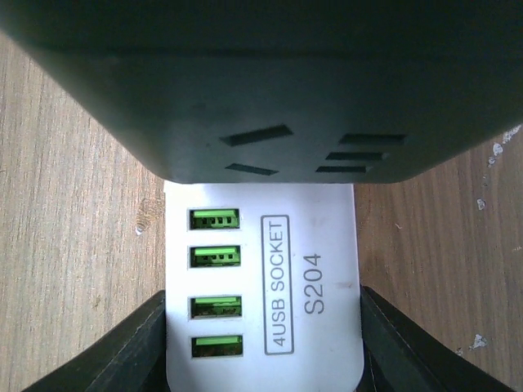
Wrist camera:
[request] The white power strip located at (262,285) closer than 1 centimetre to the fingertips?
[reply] No.
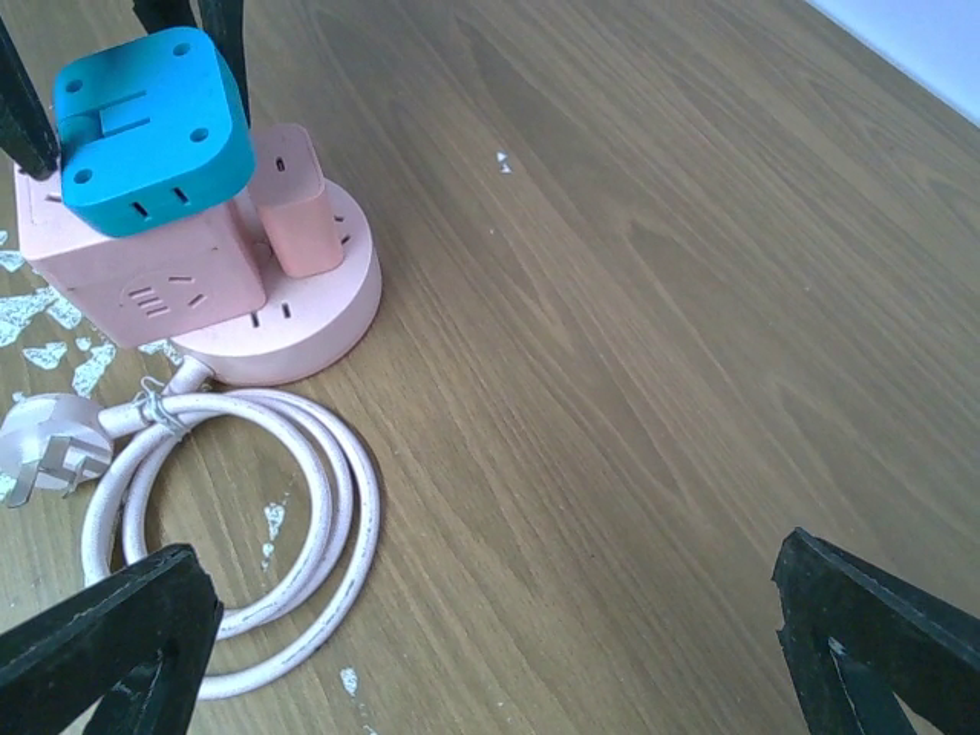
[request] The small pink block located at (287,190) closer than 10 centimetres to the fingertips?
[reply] No.
